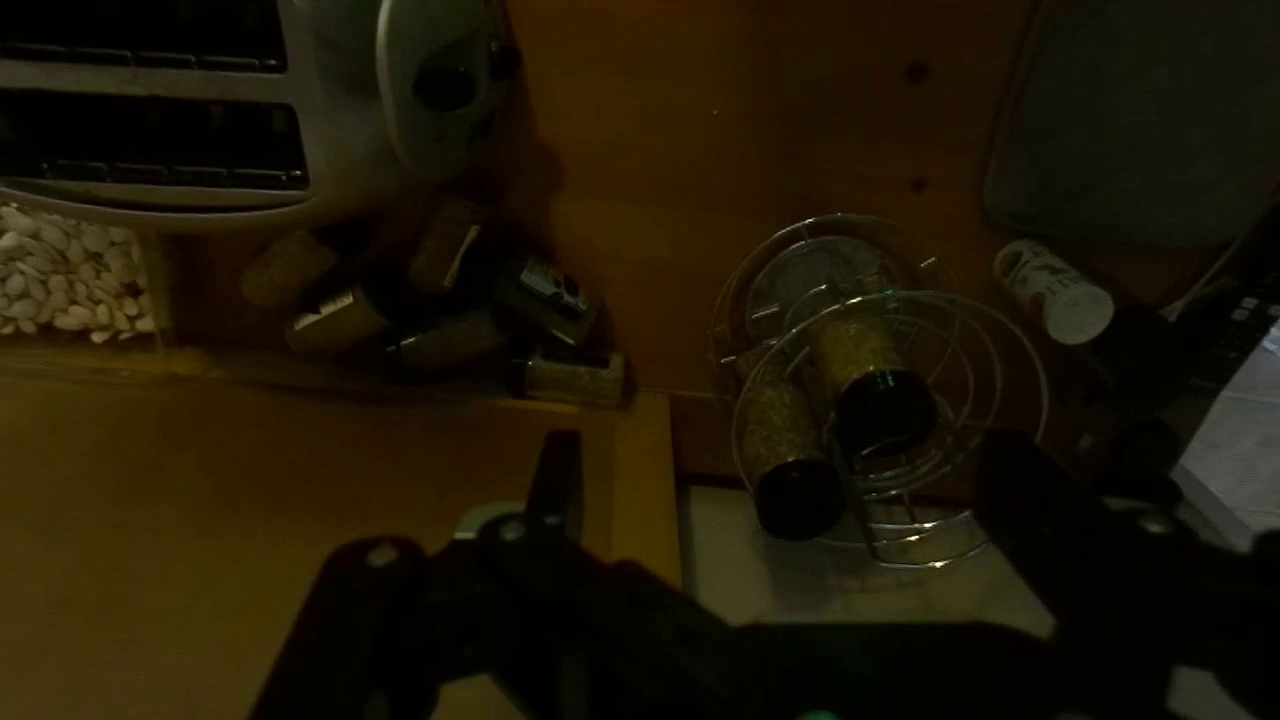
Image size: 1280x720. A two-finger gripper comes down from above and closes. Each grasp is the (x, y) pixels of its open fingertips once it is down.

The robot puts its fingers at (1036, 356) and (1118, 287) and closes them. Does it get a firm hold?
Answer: No

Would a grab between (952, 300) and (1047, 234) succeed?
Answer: No

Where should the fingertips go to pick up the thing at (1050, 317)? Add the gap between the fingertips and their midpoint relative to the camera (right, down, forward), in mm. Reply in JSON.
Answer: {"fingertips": [[1018, 330], [1096, 259]], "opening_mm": 64, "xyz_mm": [277, -46, 494]}

